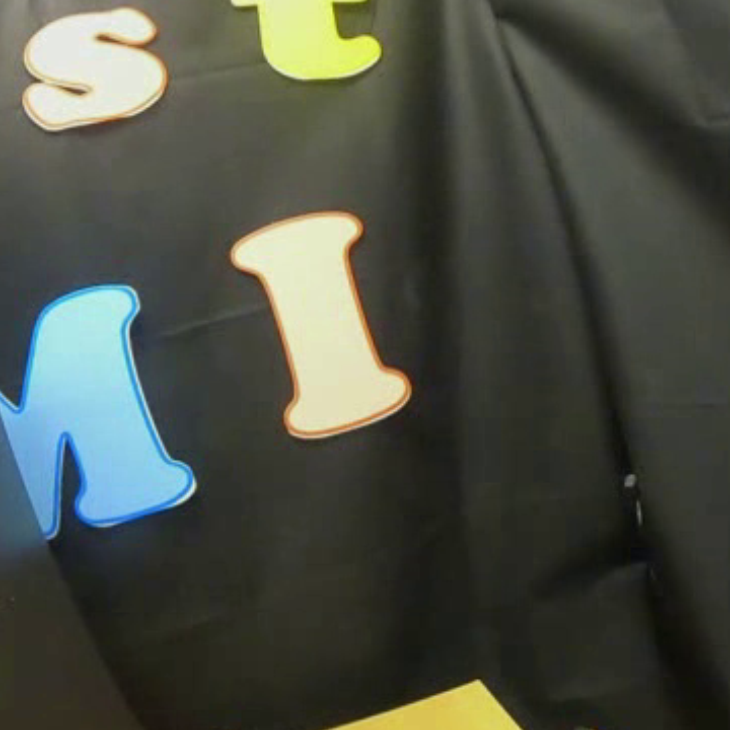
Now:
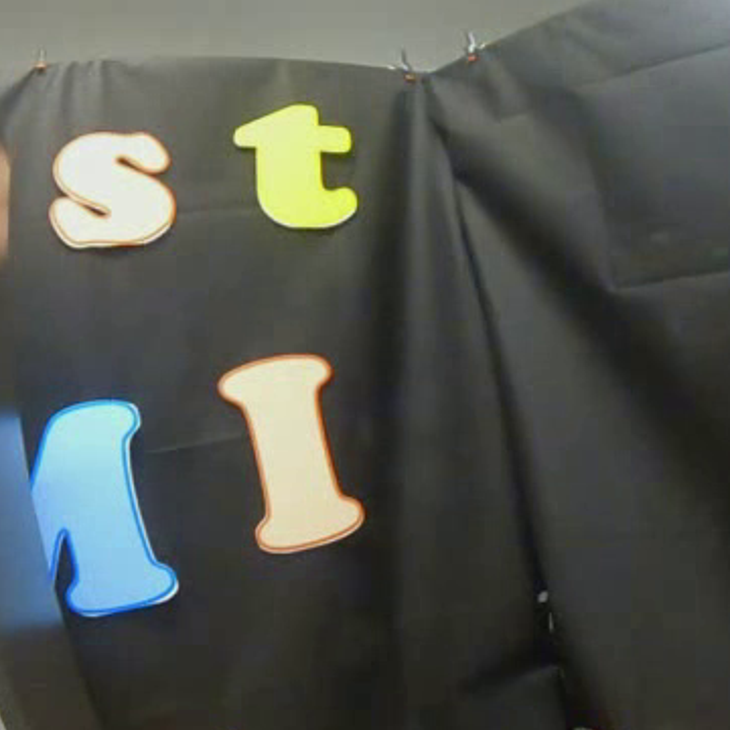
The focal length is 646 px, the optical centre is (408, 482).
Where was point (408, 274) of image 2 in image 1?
[451, 118]
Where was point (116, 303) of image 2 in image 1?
[105, 182]
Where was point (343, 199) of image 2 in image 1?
[365, 47]
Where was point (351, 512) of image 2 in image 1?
[396, 386]
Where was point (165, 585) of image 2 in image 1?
[180, 484]
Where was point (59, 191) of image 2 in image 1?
[32, 77]
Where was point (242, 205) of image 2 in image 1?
[246, 64]
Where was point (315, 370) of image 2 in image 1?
[343, 228]
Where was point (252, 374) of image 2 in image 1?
[269, 238]
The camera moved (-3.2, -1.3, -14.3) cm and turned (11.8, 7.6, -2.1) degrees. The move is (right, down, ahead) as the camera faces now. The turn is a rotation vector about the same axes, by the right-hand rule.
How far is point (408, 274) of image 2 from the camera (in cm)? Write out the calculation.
Same point in image 1: (451, 118)
Lens distortion: too large to triangulate
Depth by eye ≈ 101.0 cm
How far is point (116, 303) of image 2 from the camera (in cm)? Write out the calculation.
Same point in image 1: (105, 182)
Lens distortion: too large to triangulate
Depth by eye ≈ 79.5 cm
